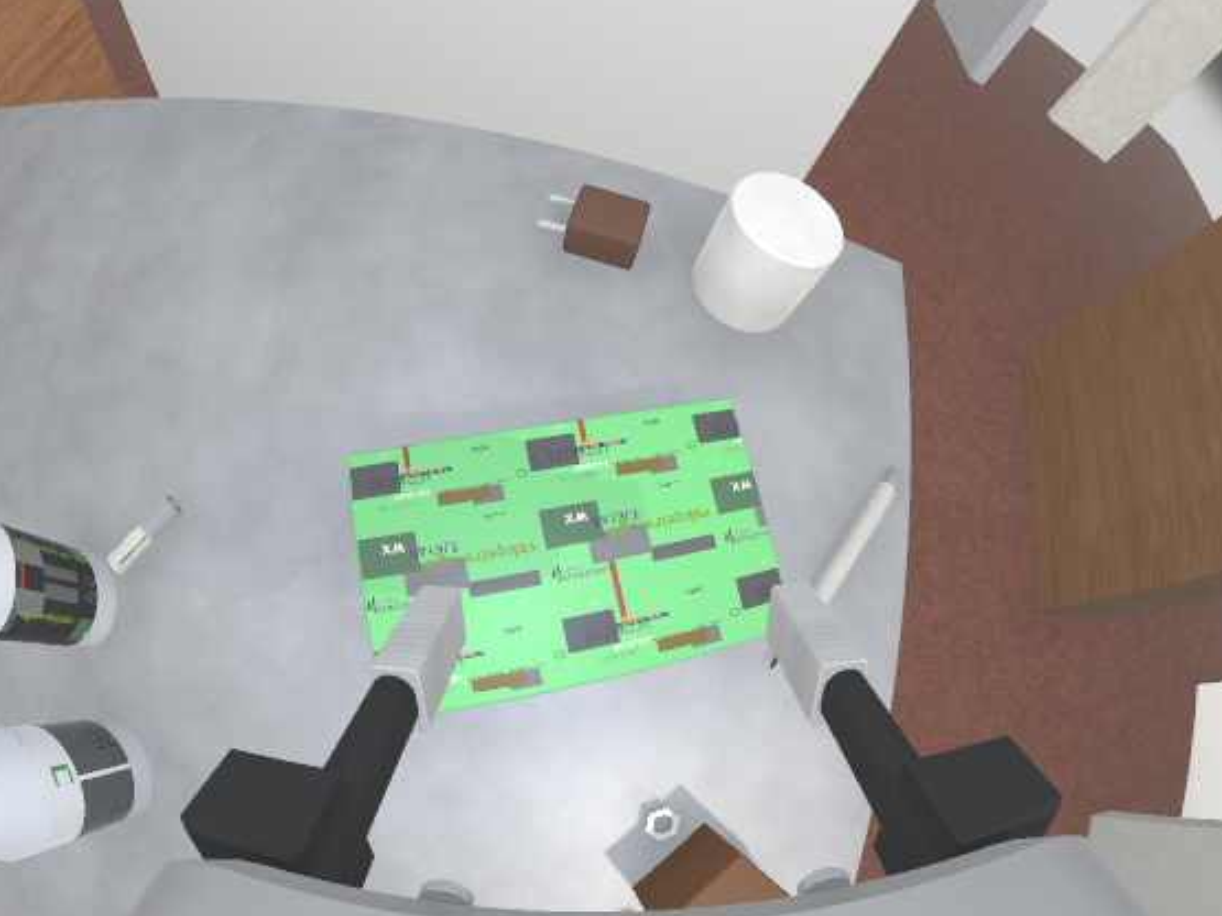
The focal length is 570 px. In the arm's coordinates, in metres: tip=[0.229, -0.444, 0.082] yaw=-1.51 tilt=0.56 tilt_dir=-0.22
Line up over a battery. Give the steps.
Battery: at (144, 533)
Where the gripper would land: (579, 624)
Offset right in the image ≈ -0.189 m
Offset up in the image ≈ 0.024 m
Image right, in the arm's axes = (cos(yaw), sin(yaw)) = (cos(-1.51), sin(-1.51)) = (0.061, -0.998)
Image up, in the arm's axes = (-sin(yaw), cos(yaw)) = (0.998, 0.061)
Move = offset right × image right + offset up × image up = -0.189 × (0.061, -0.998) + 0.024 × (0.998, 0.061) = (0.012, 0.190) m
Target = tip + move = (0.229, -0.444) + (0.012, 0.190) = (0.241, -0.254) m
Distance to move = √(0.012² + 0.190²) = 0.190 m
Lined up before moving (within 0.02 m)? 0.190 ≥ 0.02, so no
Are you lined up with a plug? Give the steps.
Plug: at (602, 225)
Where the gripper would land: (579, 624)
Offset right in the image ≈ 0.011 m
Offset up in the image ≈ 0.180 m
Image right, in the arm's axes = (cos(yaw), sin(yaw)) = (cos(-1.51), sin(-1.51)) = (0.061, -0.998)
Image up, in the arm's axes = (-sin(yaw), cos(yaw)) = (0.998, 0.061)
Move = offset right × image right + offset up × image up = 0.011 × (0.061, -0.998) + 0.180 × (0.998, 0.061) = (0.180, 0.000) m
Target = tip + move = (0.229, -0.444) + (0.180, 0.000) = (0.409, -0.444) m
Distance to move = √(0.180² + 0.000²) = 0.180 m
Lined up (within 0.02 m)? 0.180 ≥ 0.02, so no
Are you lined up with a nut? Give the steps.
Nut: at (661, 831)
Where the gripper would land: (579, 624)
Offset right in the image ≈ 0.037 m
Offset up in the image ≈ -0.088 m
Image right, in the arm's axes = (cos(yaw), sin(yaw)) = (cos(-1.51), sin(-1.51)) = (0.061, -0.998)
Image up, in the arm's axes = (-sin(yaw), cos(yaw)) = (0.998, 0.061)
Move = offset right × image right + offset up × image up = 0.037 × (0.061, -0.998) + (-0.088) × (0.998, 0.061) = (-0.086, -0.042) m
Target = tip + move = (0.229, -0.444) + (-0.086, -0.042) = (0.143, -0.486) m
Distance to move = √((-0.086)² + (-0.042)²) = 0.096 m
Lined up (within 0.02 m)? 0.096 ≥ 0.02, so no
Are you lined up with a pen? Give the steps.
Pen: at (857, 538)
Where the gripper would land: (579, 624)
Offset right in the image ≈ 0.132 m
Offset up in the image ≈ 0.035 m
Image right, in the arm's axes = (cos(yaw), sin(yaw)) = (cos(-1.51), sin(-1.51)) = (0.061, -0.998)
Image up, in the arm's axes = (-sin(yaw), cos(yaw)) = (0.998, 0.061)
Move = offset right × image right + offset up × image up = 0.132 × (0.061, -0.998) + 0.035 × (0.998, 0.061) = (0.043, -0.130) m
Target = tip + move = (0.229, -0.444) + (0.043, -0.130) = (0.272, -0.574) m
Distance to move = √(0.043² + (-0.130)²) = 0.137 m
Lined up (within 0.02 m)? 0.137 ≥ 0.02, so no
